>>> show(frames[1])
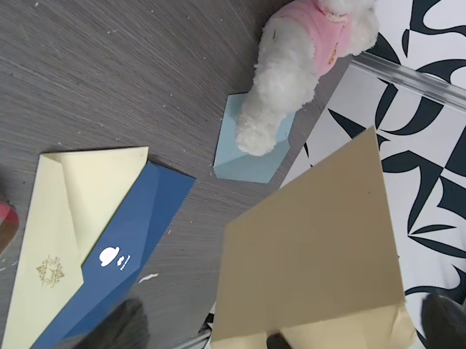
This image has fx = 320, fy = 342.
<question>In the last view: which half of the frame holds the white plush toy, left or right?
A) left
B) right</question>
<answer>B)</answer>
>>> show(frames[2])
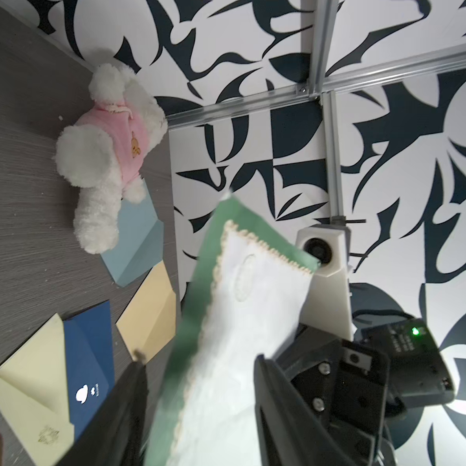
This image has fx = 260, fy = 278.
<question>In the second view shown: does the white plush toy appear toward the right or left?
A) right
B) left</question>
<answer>B)</answer>
